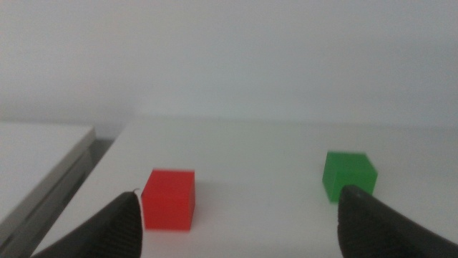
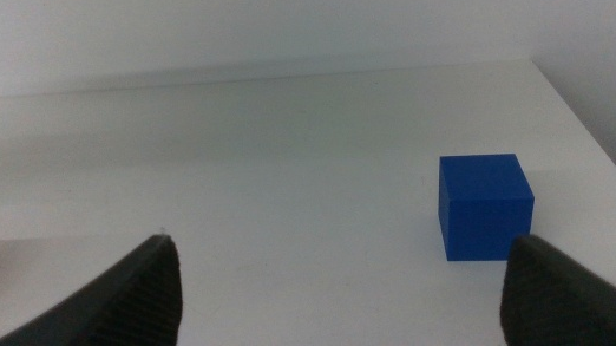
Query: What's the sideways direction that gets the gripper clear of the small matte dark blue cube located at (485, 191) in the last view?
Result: left
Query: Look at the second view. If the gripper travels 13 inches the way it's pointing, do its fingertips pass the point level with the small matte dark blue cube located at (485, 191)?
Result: yes
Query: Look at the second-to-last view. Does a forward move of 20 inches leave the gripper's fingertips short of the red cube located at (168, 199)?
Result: no
